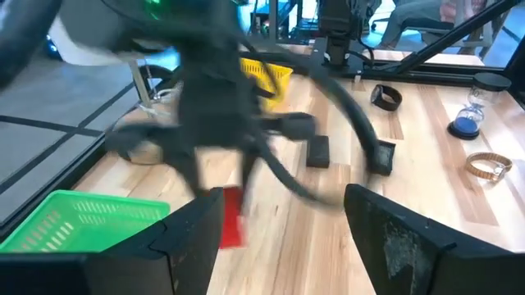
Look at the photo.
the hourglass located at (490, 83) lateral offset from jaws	Right by 12.2 inches
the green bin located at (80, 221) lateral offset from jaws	Left by 9.6 inches
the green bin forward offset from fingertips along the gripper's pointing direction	7.3 inches
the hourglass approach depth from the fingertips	11.2 inches
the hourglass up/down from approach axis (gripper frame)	Up by 0.7 inches
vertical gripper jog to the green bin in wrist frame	Down by 5.7 inches
